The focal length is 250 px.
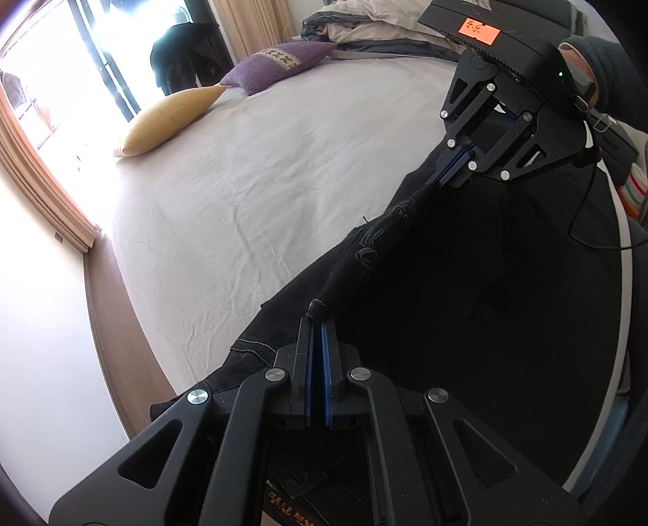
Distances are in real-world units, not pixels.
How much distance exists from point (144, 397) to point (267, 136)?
1198 mm

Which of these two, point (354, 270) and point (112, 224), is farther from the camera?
point (112, 224)

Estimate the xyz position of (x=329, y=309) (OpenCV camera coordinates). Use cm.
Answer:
(0.6, 2.3, 11.9)

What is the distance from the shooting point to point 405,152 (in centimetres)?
34.8

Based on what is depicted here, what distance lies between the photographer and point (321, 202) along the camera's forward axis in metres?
0.32

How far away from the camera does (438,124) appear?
1.265 ft

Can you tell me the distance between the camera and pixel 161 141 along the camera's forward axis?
2.079ft

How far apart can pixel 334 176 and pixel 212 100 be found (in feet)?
2.24

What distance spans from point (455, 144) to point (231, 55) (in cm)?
274.6

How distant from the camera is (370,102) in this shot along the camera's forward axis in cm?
47.5

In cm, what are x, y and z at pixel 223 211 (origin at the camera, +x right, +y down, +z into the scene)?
(-14.2, -7.6, 35.2)

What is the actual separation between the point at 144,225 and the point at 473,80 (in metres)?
0.52

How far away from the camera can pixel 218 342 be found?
0.24 metres

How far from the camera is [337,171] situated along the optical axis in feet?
1.15

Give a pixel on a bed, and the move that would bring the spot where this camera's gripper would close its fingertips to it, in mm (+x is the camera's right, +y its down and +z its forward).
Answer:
[263, 194], offset (-79, -133, 223)

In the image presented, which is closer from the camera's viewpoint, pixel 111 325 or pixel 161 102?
pixel 161 102

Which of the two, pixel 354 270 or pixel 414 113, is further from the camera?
pixel 414 113

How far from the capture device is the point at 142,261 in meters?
0.34
